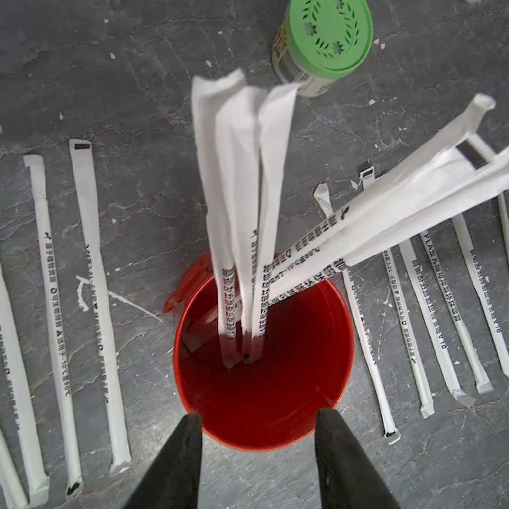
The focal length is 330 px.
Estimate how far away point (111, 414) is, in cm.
24.6
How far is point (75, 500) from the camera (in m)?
0.245
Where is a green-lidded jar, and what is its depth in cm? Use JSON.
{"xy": [325, 34], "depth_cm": 24.4}
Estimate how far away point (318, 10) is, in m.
0.242
